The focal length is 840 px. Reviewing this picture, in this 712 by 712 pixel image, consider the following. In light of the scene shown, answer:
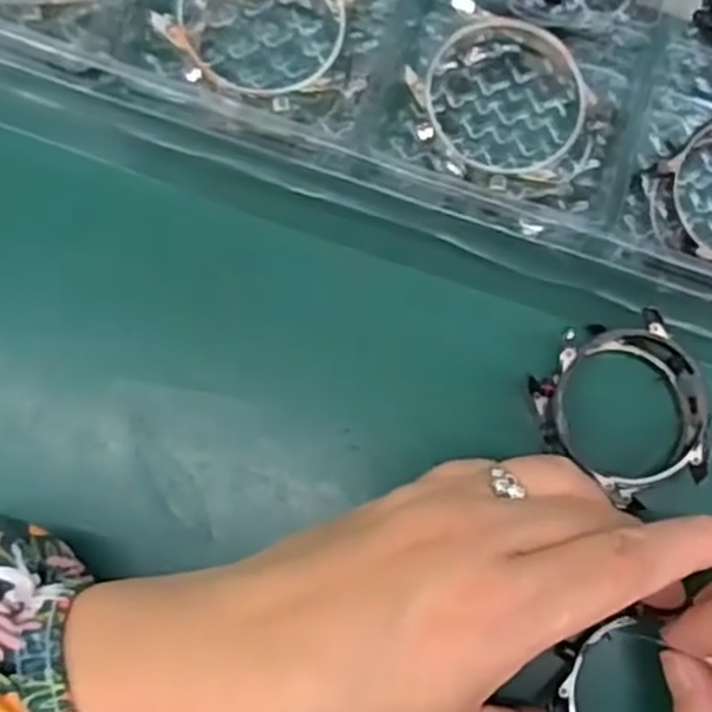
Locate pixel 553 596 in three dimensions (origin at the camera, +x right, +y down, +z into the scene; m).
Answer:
(0.045, 0.055, 0.180)

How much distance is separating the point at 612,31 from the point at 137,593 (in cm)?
20.9

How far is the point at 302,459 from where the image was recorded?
253mm

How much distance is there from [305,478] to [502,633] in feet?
0.299

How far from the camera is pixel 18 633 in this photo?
0.628 feet

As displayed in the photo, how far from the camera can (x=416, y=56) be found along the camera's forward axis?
260 mm

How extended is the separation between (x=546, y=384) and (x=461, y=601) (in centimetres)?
8.3

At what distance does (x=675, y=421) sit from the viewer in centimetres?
24.4

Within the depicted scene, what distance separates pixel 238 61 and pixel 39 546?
14.5cm

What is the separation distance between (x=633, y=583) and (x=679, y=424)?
74 mm

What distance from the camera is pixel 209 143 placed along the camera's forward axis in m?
0.258

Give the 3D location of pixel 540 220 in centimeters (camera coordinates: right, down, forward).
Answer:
(5.5, -3.7, 24.9)

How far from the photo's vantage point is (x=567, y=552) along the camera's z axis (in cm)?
18.8

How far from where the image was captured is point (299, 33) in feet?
0.872

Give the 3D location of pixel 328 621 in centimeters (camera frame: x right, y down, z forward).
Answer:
(-0.5, 6.1, 18.4)

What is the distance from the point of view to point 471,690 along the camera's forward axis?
0.179 metres

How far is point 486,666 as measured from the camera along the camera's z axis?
178 mm
